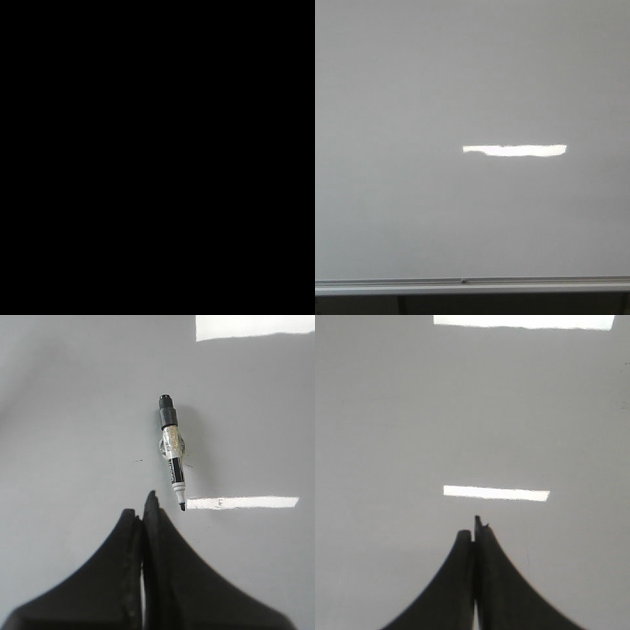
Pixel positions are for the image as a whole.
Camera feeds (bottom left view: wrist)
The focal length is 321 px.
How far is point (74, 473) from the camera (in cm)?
38.6
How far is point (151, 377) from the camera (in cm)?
40.5
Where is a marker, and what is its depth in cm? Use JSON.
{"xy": [170, 449], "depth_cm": 35.9}
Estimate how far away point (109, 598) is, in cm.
6.3
